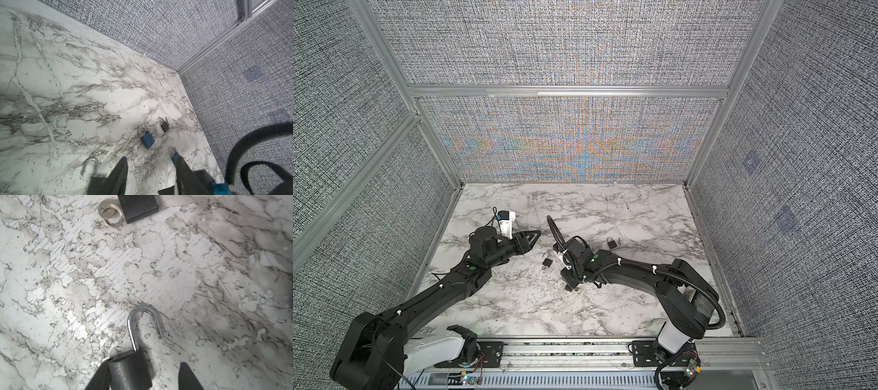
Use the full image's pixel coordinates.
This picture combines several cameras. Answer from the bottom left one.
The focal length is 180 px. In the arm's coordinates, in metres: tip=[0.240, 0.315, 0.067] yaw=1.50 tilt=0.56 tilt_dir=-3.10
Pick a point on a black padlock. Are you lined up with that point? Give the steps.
Black padlock: pixel (130, 377)
Going straight down, the gripper lands at: (148, 342)
Offset right in the picture ≈ -0.013 m
Offset up in the picture ≈ -0.022 m
Picture right, in the arm's axes = (cos(yaw), sin(yaw)) = (cos(1.50), sin(1.50)) = (0.071, 0.997)
Picture up, in the arm's axes = (-sin(yaw), cos(yaw)) = (-0.997, 0.071)
Move = offset right × picture right + offset up × picture up = -0.013 × (0.071, 0.997) + (-0.022) × (-0.997, 0.071) = (0.021, -0.015) m
Goal = tip + move = (0.240, 0.315) + (0.021, -0.015) = (0.261, 0.300) m
Length of the move = √(0.021² + (-0.015)²) = 0.026 m
Lined up (within 0.02 m)? 0.026 ≥ 0.02, so no
